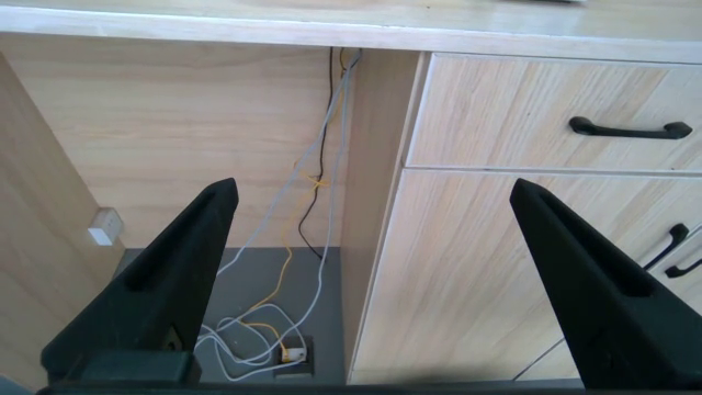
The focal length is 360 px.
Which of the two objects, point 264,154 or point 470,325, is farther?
point 264,154

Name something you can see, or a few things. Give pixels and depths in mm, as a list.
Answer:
- floor (268,283): 1130 mm

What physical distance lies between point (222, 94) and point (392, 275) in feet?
1.84

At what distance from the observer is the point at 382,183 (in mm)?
494

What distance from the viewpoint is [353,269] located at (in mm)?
812

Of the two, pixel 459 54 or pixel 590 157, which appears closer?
pixel 459 54

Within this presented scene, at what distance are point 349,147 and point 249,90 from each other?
26.5cm

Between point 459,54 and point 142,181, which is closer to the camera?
point 459,54

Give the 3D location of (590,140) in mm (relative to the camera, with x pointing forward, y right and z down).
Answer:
(403, 272, -78)

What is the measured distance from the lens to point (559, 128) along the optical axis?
387mm

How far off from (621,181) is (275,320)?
904 millimetres

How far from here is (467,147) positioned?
15.87 inches

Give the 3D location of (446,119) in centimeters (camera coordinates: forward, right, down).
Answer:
(37.0, 10.1, -9.3)

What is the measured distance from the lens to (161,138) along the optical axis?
0.89 meters

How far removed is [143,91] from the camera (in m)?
0.79

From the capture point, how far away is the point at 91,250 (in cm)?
98.7

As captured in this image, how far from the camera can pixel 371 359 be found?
0.78 m

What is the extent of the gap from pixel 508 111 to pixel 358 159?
1.284 ft
